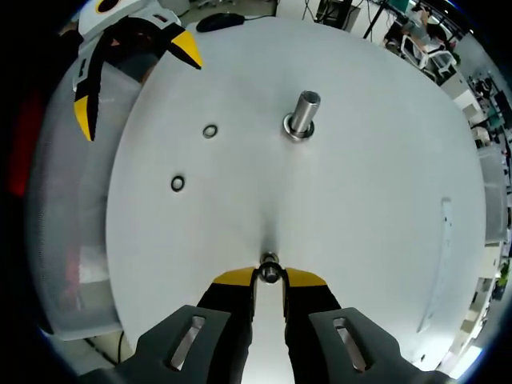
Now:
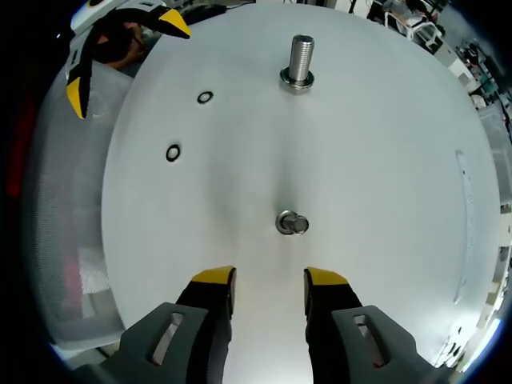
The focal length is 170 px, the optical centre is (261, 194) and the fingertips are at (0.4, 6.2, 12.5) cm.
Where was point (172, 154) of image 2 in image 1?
[176, 185]
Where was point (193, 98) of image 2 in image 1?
[198, 130]
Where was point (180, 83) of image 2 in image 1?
[186, 111]
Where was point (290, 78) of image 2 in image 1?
[291, 128]
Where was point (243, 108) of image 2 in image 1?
[245, 152]
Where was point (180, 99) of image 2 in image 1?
[186, 127]
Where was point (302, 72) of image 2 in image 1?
[303, 126]
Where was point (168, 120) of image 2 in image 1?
[173, 147]
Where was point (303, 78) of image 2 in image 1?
[304, 129]
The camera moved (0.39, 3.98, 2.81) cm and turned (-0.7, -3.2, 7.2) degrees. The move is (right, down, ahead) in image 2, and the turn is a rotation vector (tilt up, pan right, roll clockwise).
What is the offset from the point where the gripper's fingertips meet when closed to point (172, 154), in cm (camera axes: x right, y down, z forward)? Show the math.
Same point in image 1: (176, 185)
Lens distortion: too large to triangulate
Estimated depth ≈ 15.4 cm
Right of the camera ≈ -9.1 cm
Down from the camera ≈ -4.1 cm
From the fingertips = (right, down, depth) - fingertips = (-9.1, -4.1, 15.4) - (0.4, 6.2, 12.5) = (-9.5, -10.3, 2.9) cm
Between the fingers? no
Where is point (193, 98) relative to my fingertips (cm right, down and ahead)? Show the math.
Same point in image 1: (198, 130)
Lens distortion: too large to triangulate
Estimated depth ≈ 16.4 cm
Right of the camera ≈ -7.9 cm
Down from the camera ≈ -11.2 cm
From the fingertips = (right, down, depth) - fingertips = (-7.9, -11.2, 16.4) - (0.4, 6.2, 12.5) = (-8.3, -17.4, 3.9) cm
Between the fingers? no
